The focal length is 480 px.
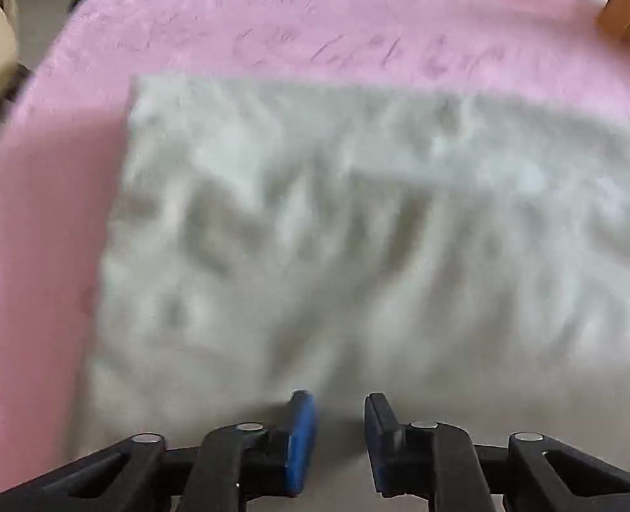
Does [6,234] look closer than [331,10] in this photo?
Yes

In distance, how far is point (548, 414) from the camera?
163 millimetres

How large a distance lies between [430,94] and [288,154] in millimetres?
117

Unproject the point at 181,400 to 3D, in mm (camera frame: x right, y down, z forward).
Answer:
(-46, 49, 155)

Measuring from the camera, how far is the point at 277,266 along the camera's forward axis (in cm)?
18.4

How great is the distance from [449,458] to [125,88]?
28.7cm

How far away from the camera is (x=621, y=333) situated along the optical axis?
192 mm

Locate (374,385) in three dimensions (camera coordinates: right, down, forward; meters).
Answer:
(0.021, 0.046, 0.165)

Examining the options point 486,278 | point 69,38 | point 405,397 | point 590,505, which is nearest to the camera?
point 590,505

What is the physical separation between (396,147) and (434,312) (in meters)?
0.104

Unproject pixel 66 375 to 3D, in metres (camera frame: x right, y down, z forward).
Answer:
(-0.099, 0.045, 0.167)

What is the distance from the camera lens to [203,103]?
0.845 feet

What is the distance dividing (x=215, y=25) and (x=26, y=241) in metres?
0.225

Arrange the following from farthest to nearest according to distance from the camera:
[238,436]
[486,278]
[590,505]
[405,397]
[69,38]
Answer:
[69,38], [486,278], [405,397], [238,436], [590,505]

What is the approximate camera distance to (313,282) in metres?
0.183

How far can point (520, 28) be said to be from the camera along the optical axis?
1.301ft

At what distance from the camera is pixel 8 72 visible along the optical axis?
11.53 inches

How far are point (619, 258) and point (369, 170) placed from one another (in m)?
0.144

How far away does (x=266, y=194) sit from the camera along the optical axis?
20.8cm

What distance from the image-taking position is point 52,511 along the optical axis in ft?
0.195

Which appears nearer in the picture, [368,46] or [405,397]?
[405,397]

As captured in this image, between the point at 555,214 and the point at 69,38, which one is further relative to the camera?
the point at 69,38

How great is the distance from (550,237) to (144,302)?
0.190 meters
